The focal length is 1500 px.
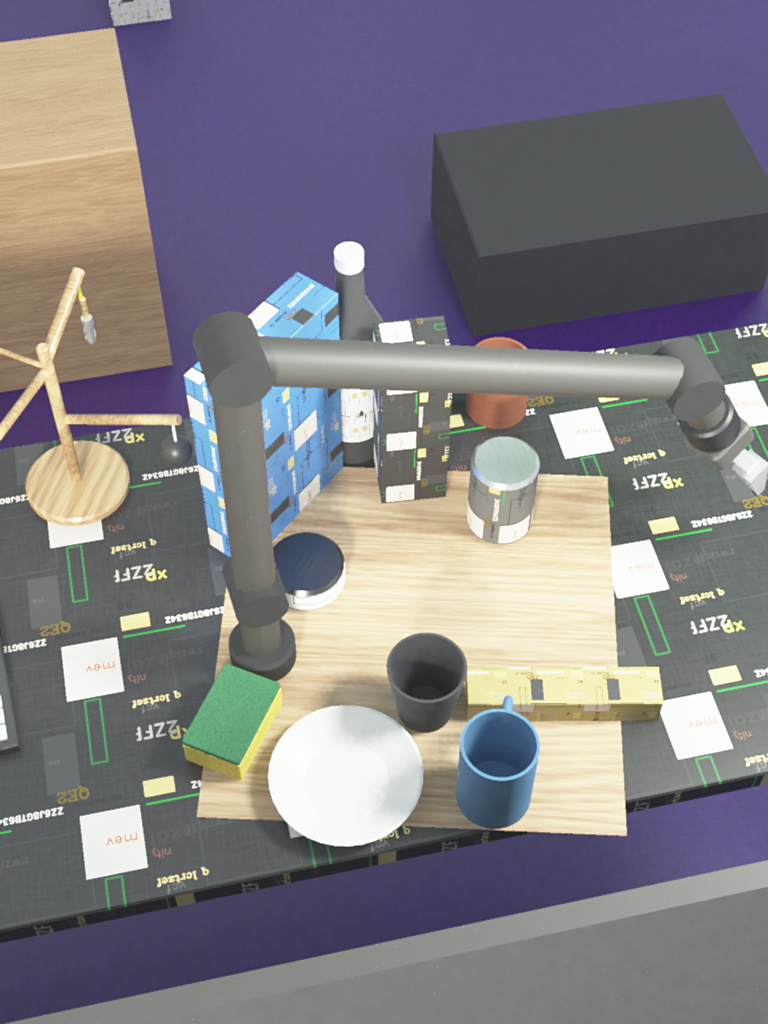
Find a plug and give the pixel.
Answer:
(87, 322)

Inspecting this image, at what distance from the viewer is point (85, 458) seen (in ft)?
5.715

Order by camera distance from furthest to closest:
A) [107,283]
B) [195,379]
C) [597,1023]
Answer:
[107,283] → [195,379] → [597,1023]

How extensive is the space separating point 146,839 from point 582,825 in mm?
430

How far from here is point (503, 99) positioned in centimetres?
351.6

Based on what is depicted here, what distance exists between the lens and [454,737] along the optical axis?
1543mm

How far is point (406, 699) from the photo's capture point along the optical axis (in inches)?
58.19

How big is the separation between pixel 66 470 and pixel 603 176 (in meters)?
1.640

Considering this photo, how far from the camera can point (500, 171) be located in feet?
9.919

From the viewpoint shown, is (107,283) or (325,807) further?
(107,283)

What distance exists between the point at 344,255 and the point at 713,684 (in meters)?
0.591

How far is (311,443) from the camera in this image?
1647 mm

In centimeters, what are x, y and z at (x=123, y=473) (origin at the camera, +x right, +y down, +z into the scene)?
(-30.0, -4.4, 172.9)

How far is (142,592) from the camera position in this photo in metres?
1.648

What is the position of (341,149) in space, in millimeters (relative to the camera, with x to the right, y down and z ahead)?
(-96, -823, 3409)

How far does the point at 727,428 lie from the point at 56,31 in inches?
106.38

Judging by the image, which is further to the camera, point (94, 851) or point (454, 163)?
point (454, 163)

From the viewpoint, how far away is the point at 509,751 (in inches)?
58.99

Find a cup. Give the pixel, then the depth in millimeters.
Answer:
[426,679], 1567 millimeters
